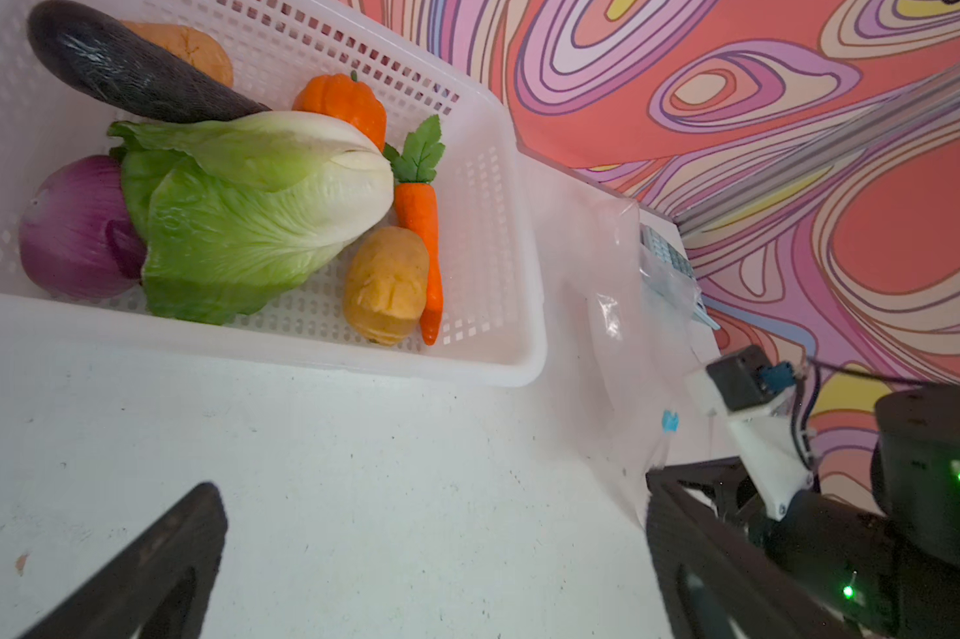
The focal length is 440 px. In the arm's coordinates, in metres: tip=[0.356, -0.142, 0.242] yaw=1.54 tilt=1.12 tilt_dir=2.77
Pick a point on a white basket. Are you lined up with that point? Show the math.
White basket: at (280, 11)
Going straight down, the gripper lands at: (209, 535)
Offset right in the image: about -0.044 m, ignoring height (the point only appears right of the landing spot because of the viewpoint)
Offset up in the image: about 0.319 m
Image right, in the arm's axes = (cos(yaw), sin(yaw)) = (cos(1.54), sin(1.54)) = (0.031, 1.000)
Image up, in the arm's axes = (-sin(yaw), cos(yaw)) = (-1.000, 0.031)
Move = offset right * image right + offset up * image up = -0.044 * (0.031, 1.000) + 0.319 * (-1.000, 0.031) = (-0.320, -0.034) m
Goal = tip + move = (0.356, -0.142) + (-0.320, -0.034) = (0.036, -0.176) m
Distance to move = sqrt((-0.320)^2 + (-0.034)^2) = 0.322 m
Lined up (within 0.02 m)? 0.322 >= 0.02, so no
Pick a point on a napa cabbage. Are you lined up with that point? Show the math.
Napa cabbage: at (252, 215)
Going straight down, the gripper lands at: (209, 535)
Offset right in the image: about -0.030 m, ignoring height (the point only appears right of the landing spot because of the viewpoint)
Offset up in the image: about 0.147 m
Image right, in the arm's axes = (cos(yaw), sin(yaw)) = (cos(1.54), sin(1.54)) = (0.031, 1.000)
Image up, in the arm's axes = (-sin(yaw), cos(yaw)) = (-1.000, 0.031)
Move = offset right * image right + offset up * image up = -0.030 * (0.031, 1.000) + 0.147 * (-1.000, 0.031) = (-0.148, -0.025) m
Goal = tip + move = (0.356, -0.142) + (-0.148, -0.025) = (0.208, -0.167) m
Distance to move = sqrt((-0.148)^2 + (-0.025)^2) = 0.150 m
Lined up (within 0.02 m)? 0.150 >= 0.02, so no
